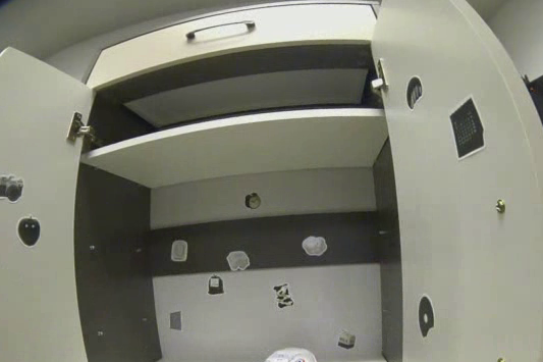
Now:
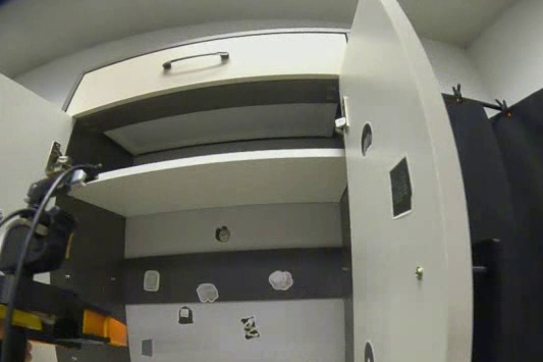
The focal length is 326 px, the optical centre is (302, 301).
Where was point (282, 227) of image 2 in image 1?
[314, 194]
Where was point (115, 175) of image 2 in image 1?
[142, 141]
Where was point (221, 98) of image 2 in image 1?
[248, 65]
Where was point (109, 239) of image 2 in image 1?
[134, 210]
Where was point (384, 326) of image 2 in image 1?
[449, 276]
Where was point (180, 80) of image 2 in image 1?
[205, 47]
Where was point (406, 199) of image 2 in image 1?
[476, 137]
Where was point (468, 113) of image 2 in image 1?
hidden
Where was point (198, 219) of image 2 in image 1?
[226, 187]
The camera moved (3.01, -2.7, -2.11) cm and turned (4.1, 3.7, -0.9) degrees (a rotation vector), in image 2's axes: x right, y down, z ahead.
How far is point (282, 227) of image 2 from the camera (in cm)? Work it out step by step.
Match in image 1: (314, 194)
Lens distortion: too large to triangulate
Depth ≈ 70.0 cm
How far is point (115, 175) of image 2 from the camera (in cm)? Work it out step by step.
Match in image 1: (142, 141)
Lens distortion: too large to triangulate
Depth ≈ 42.2 cm
